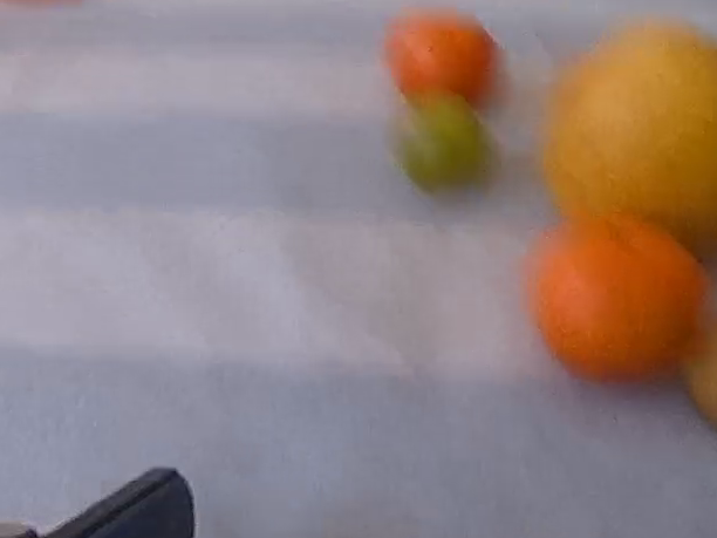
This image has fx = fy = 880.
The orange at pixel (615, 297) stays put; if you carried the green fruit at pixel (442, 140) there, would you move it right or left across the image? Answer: right
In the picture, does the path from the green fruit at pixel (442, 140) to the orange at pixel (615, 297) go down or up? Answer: down
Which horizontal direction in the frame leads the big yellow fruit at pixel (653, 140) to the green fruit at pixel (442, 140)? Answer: left
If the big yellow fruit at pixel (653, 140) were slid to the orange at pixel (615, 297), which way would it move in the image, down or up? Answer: down
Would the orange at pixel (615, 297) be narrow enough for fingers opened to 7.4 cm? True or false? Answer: true
